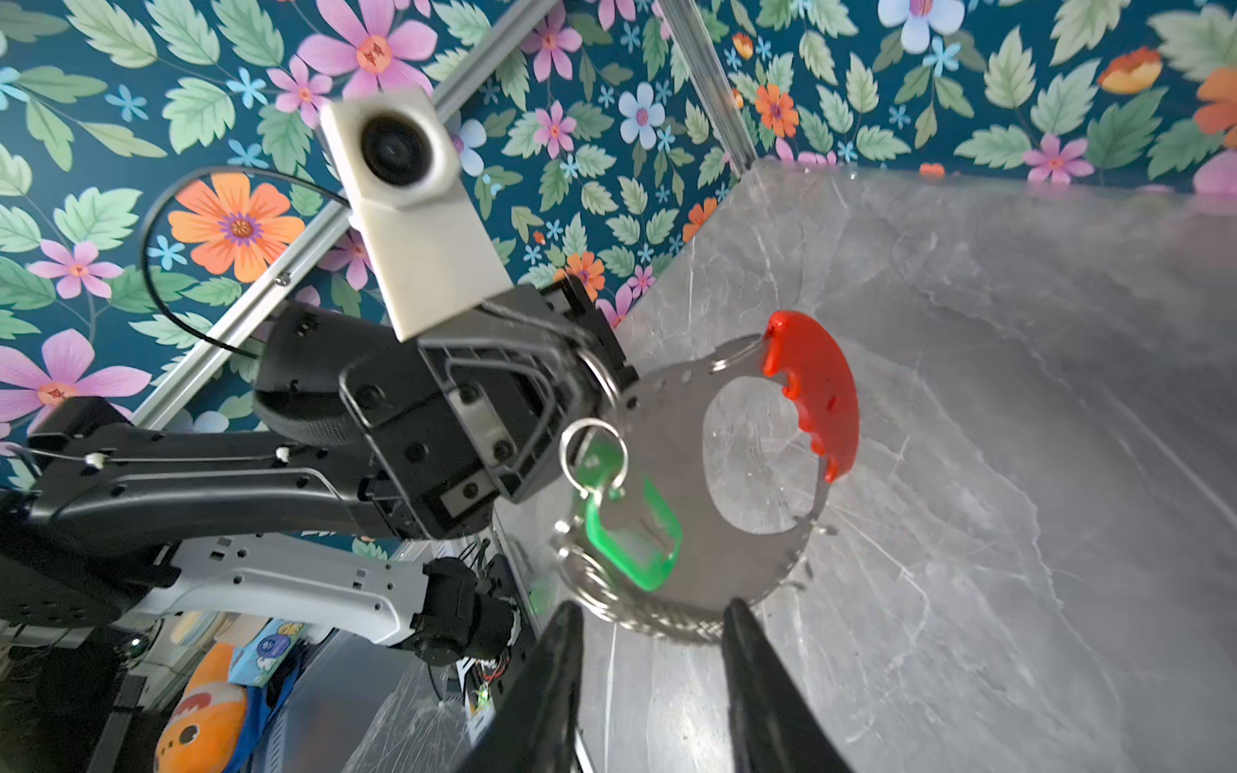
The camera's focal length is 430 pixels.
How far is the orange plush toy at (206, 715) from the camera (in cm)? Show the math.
Actual size ≈ 10.7 cm
Opposite edges: (180, 702), (241, 732)
Size in the image = √((241 - 180)² + (732 - 702)²) = 68 px
Distance from the camera = focal length × actual size / size in the image = 430 × 10.7 / 68 = 67.7 cm
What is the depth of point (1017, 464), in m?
0.35
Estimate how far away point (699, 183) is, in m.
0.83
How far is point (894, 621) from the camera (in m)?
0.34
